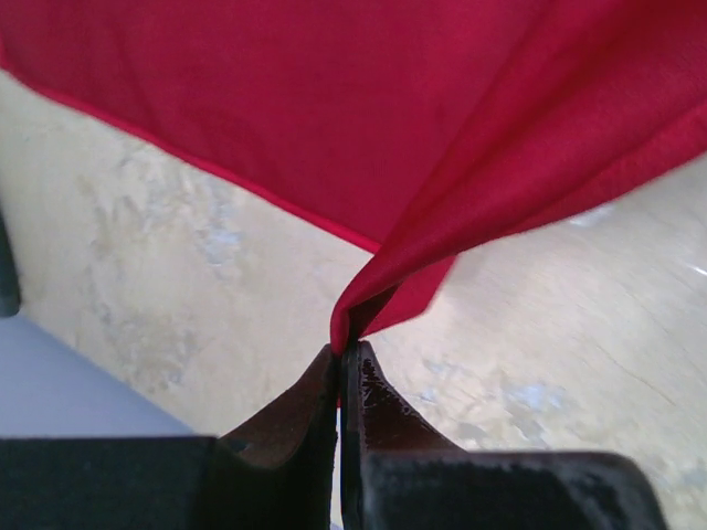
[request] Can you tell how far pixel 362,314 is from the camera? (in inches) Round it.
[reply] about 6 inches
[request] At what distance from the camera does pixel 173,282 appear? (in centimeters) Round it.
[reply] about 34 centimeters
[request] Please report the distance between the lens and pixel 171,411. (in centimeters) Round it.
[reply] about 43 centimeters
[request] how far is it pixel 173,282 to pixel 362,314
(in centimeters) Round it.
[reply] about 24 centimeters
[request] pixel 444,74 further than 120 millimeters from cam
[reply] yes
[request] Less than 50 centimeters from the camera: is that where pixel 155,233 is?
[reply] yes
